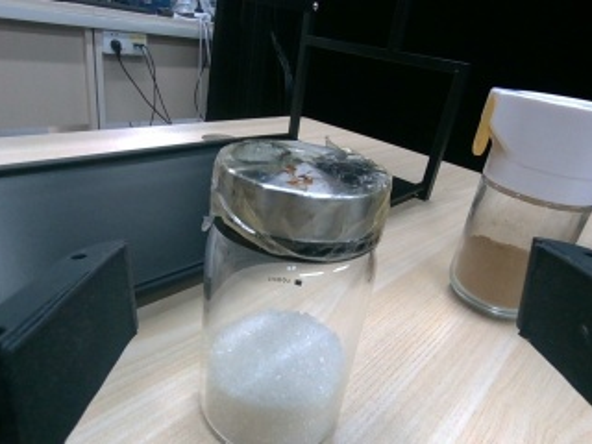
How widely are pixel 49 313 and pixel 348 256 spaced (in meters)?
0.087

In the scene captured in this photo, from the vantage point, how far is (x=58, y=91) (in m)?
1.462

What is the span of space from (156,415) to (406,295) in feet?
0.570

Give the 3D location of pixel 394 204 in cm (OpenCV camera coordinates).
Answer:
(10.2, -1.8, 41.7)

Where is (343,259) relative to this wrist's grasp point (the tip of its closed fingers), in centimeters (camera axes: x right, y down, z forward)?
(0.6, 0.5, 1.7)

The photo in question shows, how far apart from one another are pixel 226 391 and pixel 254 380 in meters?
0.015

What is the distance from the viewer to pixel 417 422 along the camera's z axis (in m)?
0.181

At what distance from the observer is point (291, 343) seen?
0.138 meters

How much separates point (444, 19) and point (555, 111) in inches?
39.50

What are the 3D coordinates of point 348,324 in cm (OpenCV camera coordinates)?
(1.9, 3.7, 14.6)

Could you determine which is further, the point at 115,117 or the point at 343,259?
the point at 115,117

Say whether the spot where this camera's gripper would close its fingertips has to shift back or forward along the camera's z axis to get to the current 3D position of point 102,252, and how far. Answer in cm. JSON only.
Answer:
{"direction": "back", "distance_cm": 2.9}

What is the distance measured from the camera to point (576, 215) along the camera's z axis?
0.232m

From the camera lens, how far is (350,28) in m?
1.283

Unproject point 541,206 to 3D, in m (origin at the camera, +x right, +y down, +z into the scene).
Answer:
(0.141, -0.009, 0.231)

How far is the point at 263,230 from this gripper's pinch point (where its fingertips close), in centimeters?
2.2

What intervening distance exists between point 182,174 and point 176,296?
0.195m

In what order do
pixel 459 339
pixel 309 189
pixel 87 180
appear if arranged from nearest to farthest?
1. pixel 309 189
2. pixel 459 339
3. pixel 87 180

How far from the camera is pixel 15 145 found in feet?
1.404

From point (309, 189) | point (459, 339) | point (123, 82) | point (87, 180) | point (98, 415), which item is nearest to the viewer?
point (309, 189)

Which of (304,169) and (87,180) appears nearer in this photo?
(304,169)

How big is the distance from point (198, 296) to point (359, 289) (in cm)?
12.9

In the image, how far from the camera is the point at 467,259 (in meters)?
0.268

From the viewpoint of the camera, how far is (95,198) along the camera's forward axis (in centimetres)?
33.1

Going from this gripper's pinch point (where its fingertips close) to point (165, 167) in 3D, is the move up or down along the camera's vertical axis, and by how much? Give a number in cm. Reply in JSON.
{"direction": "up", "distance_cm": 6.4}

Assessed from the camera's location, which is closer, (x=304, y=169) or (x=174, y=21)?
(x=304, y=169)

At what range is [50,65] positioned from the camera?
1.409m
